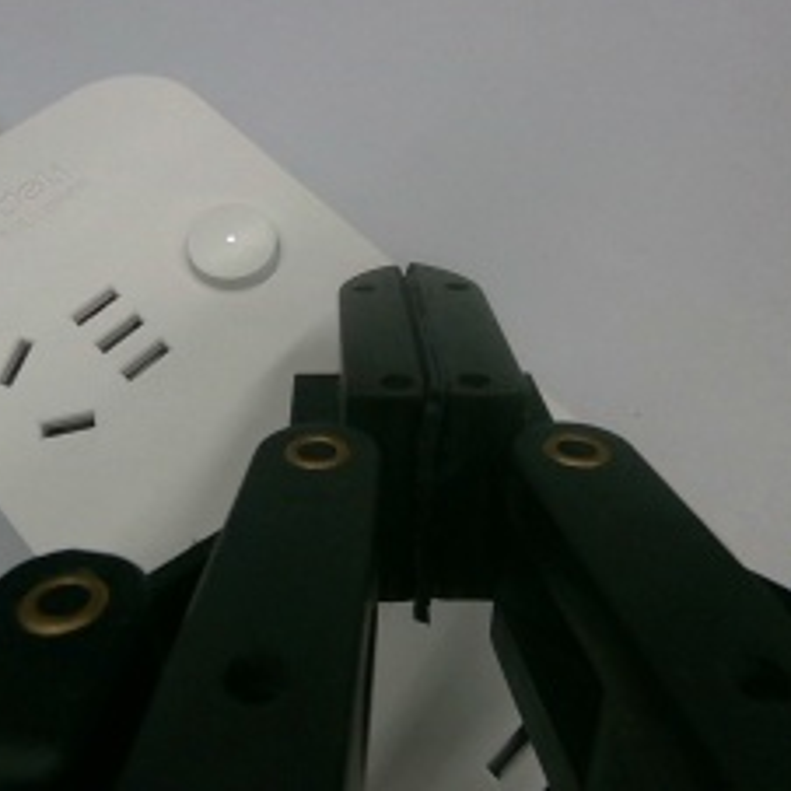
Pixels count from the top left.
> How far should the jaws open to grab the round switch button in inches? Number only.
0.6
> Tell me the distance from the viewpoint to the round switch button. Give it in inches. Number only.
4.8
